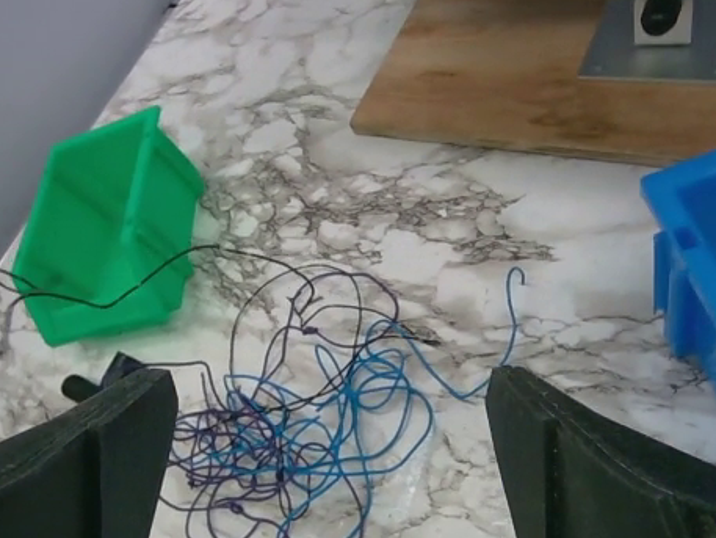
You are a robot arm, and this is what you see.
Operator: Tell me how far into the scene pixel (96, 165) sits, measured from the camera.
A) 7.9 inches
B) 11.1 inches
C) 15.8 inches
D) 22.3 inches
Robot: D) 22.3 inches
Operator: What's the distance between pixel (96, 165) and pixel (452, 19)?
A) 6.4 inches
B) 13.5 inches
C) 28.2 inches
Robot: B) 13.5 inches
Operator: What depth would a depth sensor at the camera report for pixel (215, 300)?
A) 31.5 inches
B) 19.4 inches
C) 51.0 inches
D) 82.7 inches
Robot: B) 19.4 inches
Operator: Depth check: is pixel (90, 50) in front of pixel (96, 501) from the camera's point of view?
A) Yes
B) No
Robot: B) No
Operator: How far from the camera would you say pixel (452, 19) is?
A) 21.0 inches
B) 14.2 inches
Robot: A) 21.0 inches
